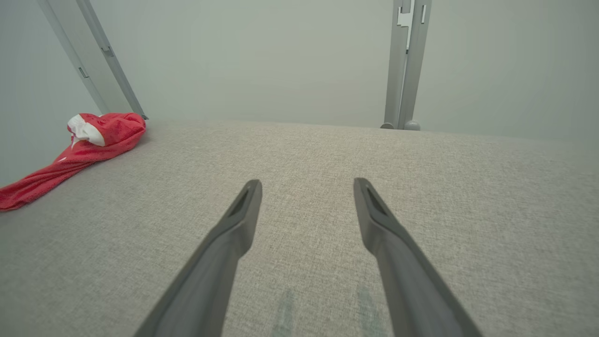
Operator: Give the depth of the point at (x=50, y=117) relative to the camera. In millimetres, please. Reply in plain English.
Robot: 701 mm, roughly.
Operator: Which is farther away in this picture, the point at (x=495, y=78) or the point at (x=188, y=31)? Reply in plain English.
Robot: The point at (x=188, y=31), it's more distant.
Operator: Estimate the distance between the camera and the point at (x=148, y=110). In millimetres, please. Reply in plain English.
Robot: It's roughly 944 mm from the lens.
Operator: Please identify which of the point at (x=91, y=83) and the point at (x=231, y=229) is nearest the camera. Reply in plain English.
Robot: Closer: the point at (x=231, y=229)
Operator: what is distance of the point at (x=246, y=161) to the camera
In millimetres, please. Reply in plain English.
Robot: The depth is 288 mm.
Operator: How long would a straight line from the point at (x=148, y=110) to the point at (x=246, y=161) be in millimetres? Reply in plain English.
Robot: About 892 mm apart.
